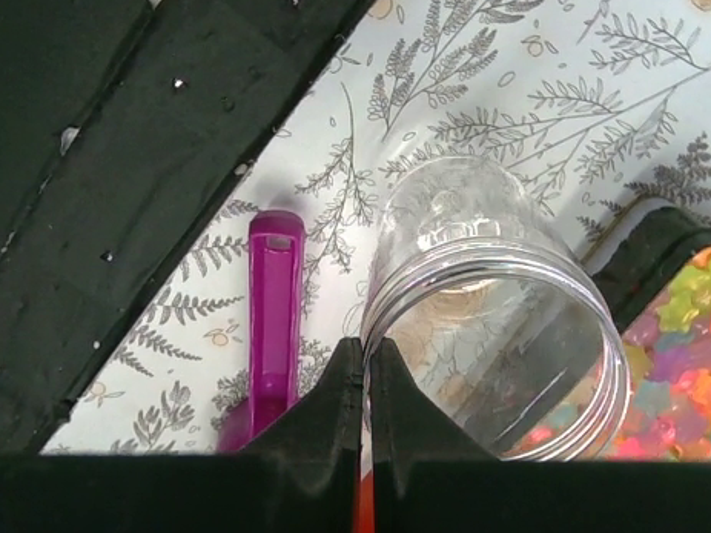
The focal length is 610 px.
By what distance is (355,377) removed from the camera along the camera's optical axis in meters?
0.115

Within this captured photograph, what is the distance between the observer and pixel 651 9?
0.795ft

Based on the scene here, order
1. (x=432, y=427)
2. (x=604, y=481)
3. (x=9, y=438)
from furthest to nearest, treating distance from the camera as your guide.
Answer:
(x=9, y=438)
(x=432, y=427)
(x=604, y=481)

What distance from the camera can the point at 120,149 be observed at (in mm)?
265

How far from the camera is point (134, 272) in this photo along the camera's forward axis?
0.956 ft

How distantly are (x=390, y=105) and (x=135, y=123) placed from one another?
0.357ft

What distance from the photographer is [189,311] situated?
0.983 ft

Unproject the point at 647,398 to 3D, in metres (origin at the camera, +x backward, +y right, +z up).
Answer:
(-0.313, 0.155, -0.070)

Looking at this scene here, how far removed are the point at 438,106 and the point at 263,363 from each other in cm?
14.6

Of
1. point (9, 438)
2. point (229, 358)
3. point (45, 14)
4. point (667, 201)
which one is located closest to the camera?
point (45, 14)

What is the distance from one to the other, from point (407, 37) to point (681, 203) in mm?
151

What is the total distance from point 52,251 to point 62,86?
0.077 meters

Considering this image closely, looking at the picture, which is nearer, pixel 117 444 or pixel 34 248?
pixel 34 248

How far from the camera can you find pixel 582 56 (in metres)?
0.250

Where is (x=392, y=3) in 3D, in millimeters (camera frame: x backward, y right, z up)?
(-240, 15, 104)

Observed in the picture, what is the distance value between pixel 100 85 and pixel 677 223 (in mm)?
247

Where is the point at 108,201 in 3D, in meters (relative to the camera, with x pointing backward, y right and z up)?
(-0.275, -0.111, 0.029)

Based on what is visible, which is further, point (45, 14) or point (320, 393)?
point (45, 14)

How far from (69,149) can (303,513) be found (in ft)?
0.853

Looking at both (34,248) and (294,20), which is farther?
(34,248)

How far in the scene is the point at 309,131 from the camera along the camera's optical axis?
26.2 centimetres

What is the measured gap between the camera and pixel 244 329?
0.305 metres

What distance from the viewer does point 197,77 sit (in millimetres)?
253
